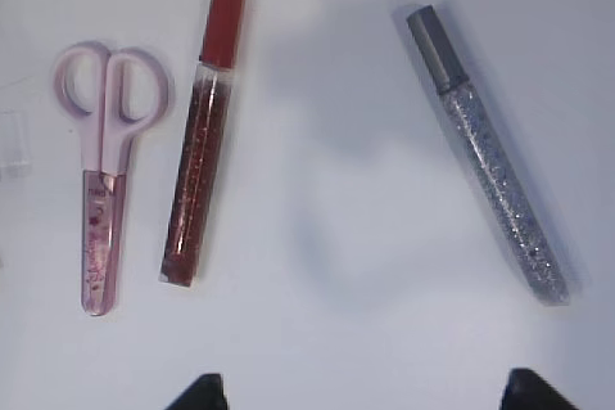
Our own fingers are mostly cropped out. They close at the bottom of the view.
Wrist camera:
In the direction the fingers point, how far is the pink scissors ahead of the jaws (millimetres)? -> 181
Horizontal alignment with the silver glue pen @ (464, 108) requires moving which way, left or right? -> right
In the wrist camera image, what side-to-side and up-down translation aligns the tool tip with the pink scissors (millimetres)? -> left 108 / up 7
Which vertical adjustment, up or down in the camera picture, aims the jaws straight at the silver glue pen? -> up
